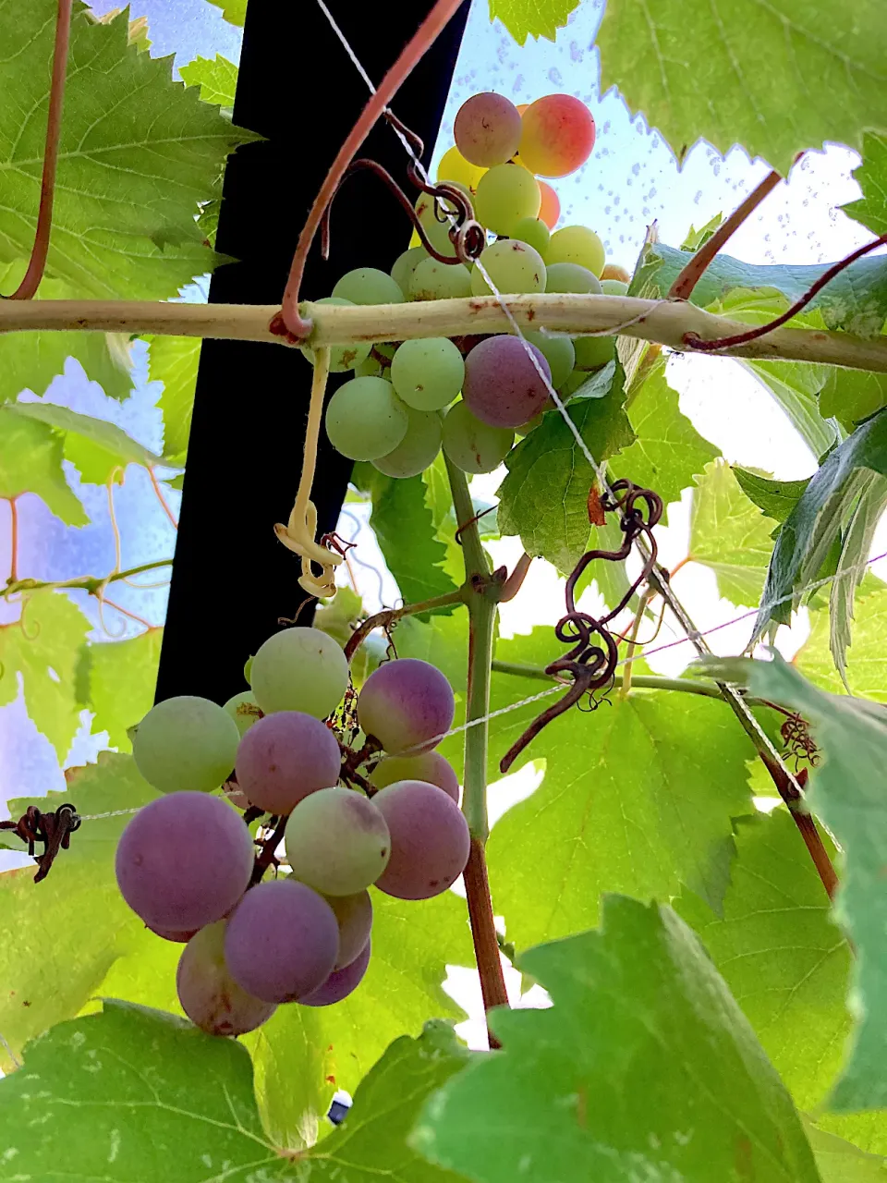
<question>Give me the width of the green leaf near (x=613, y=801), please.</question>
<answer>Approximately 3.2 inches.</answer>
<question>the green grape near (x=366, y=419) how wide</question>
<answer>Around 0.6 inches, I'd say.</answer>
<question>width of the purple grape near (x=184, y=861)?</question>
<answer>Around 0.8 inches across.</answer>
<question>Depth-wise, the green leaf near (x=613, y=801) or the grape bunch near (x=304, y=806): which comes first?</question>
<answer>It's the grape bunch.</answer>
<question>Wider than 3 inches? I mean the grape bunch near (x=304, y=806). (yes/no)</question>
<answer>No.</answer>
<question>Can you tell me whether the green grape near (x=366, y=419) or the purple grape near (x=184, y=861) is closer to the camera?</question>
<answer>The nearer one is the purple grape.</answer>
